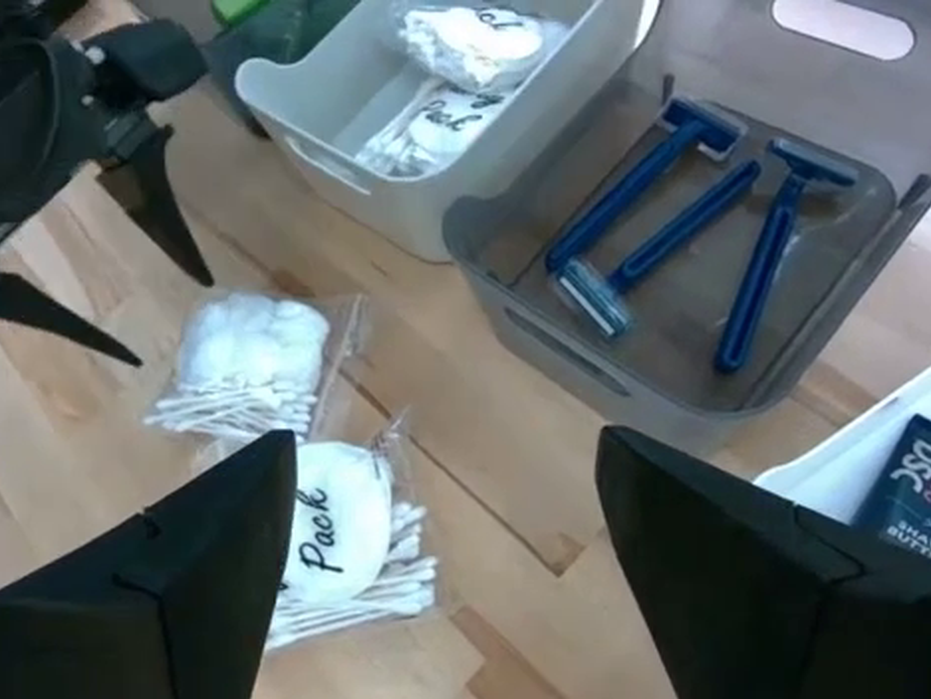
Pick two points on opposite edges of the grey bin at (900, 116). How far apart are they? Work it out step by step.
Real size ≈ 15.1 cm
Edge pixels: (617, 74), (878, 272)
Size in pixels = √((878 − 617)² + (272 − 74)²) = 328 px
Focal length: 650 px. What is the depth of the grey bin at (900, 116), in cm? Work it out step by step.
Distance = focal length × real size ÷ size in pixels = 650 × 15.1 ÷ 328 = 29.9 cm
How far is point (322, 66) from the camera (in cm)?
37.1
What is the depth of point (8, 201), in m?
0.243
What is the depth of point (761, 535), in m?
0.071
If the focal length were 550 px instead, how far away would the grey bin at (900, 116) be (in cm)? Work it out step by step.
Distance = focal length × real size ÷ size in pixels = 550 × 15.1 ÷ 328 = 25.3 cm
